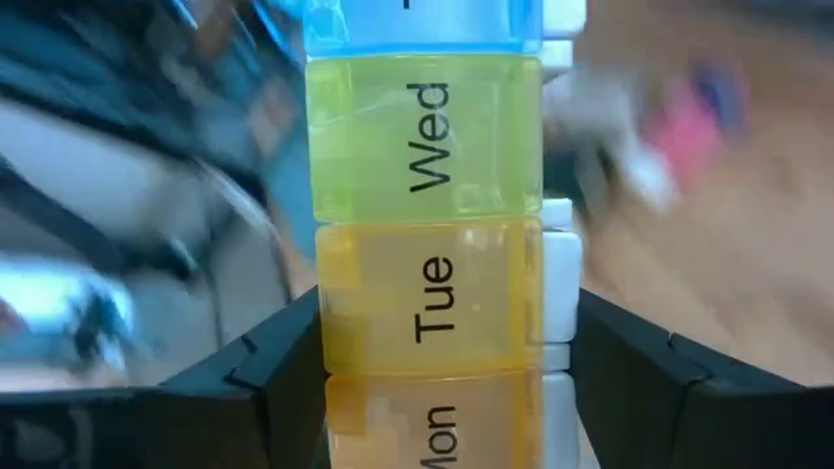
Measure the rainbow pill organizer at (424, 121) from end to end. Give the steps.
Actual size ≈ 4.5 cm
Edge pixels: (309, 140), (539, 136)
Size in pixels = √((539 − 309)² + (140 − 136)²) = 230 px
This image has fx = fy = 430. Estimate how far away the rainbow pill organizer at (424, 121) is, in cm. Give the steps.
Depth = focal length × actual size / size in pixels = 430 × 4.5 / 230 = 8.4 cm
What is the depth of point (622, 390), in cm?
7.8
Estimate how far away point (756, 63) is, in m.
0.28
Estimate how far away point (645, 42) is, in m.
0.34
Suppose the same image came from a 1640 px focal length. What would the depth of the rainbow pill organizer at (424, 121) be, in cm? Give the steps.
Depth = focal length × actual size / size in pixels = 1640 × 4.5 / 230 = 32.1 cm
